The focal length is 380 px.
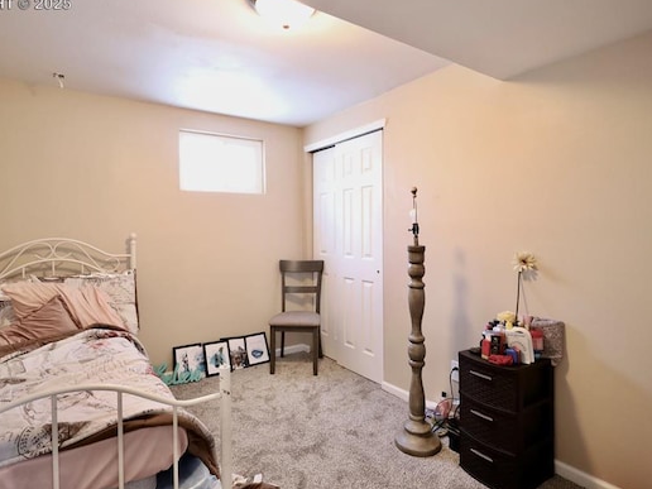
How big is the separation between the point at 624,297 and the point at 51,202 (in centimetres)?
373

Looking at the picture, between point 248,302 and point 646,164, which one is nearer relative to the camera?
point 646,164

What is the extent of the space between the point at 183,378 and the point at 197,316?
0.55 metres

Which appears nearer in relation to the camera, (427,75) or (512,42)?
(512,42)

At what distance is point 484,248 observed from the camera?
237 centimetres

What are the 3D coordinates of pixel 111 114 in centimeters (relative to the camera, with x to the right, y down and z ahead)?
(-177, -107, 304)

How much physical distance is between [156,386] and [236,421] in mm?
1102

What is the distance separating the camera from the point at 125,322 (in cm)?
273

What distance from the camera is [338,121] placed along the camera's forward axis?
3.51m

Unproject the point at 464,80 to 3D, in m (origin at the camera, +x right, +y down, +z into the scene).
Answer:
(0.90, -1.07, 2.42)

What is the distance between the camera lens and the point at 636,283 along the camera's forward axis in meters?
1.77

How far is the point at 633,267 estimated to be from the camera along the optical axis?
1772mm

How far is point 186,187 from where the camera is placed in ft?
11.4

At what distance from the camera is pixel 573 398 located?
78.3 inches

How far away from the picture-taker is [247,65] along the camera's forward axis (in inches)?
96.3

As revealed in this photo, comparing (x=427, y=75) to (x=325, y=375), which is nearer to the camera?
(x=427, y=75)

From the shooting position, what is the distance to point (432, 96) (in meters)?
2.63

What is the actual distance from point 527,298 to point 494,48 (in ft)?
4.42

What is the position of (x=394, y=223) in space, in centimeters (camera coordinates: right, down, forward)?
(54, -17, 296)

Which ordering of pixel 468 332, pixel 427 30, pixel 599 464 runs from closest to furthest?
pixel 427 30 < pixel 599 464 < pixel 468 332

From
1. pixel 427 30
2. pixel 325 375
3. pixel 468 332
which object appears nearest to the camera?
pixel 427 30

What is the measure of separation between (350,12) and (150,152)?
2.42 m

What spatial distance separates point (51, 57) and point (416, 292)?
2.71 metres
